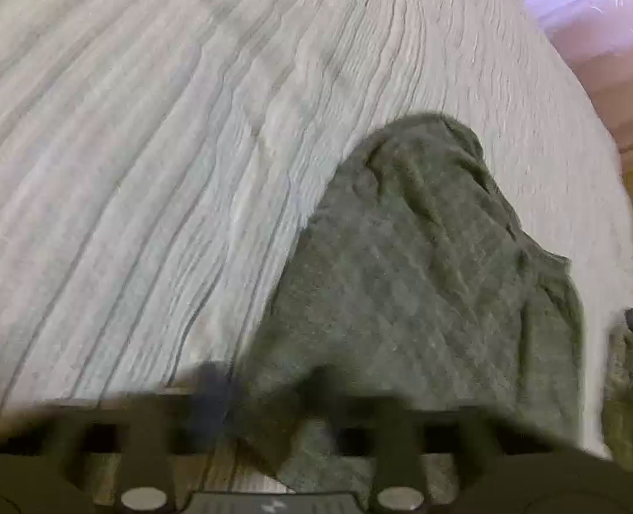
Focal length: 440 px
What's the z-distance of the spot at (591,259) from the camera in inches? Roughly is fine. ~25 in.
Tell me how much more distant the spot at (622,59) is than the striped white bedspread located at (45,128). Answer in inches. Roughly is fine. ~47 in.
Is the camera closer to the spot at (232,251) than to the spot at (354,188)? Yes.
